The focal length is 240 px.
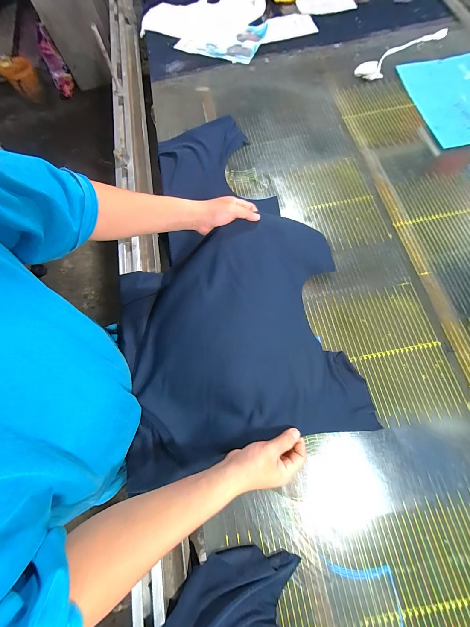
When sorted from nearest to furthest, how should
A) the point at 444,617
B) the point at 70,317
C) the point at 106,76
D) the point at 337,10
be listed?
the point at 70,317 → the point at 444,617 → the point at 337,10 → the point at 106,76

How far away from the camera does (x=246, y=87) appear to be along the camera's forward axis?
32.61 inches

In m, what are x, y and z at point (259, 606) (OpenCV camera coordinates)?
(0.039, 0.475, 0.388)

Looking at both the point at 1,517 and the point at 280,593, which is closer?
the point at 1,517

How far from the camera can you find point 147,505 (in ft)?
1.072

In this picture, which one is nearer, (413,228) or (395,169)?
(413,228)

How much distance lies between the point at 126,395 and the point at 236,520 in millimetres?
302

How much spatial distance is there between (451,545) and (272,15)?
1711 millimetres

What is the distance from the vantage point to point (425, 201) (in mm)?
630

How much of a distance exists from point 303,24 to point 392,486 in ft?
5.093

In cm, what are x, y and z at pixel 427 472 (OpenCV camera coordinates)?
(35.4, 29.2, 44.2)

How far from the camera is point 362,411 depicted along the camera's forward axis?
1.542 feet

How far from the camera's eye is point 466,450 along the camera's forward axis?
44.7 cm

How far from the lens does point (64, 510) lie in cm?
34.2

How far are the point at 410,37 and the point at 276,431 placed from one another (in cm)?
139.1

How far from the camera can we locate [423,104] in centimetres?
76.3

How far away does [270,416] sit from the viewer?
0.431 meters

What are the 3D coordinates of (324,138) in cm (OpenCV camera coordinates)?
(27.2, -53.2, 73.6)

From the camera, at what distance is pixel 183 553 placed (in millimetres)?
432

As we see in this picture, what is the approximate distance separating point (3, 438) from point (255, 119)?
932mm

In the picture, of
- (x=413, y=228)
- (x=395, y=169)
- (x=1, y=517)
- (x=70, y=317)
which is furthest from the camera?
(x=395, y=169)

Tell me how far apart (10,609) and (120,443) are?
195mm

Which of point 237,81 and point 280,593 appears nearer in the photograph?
point 280,593
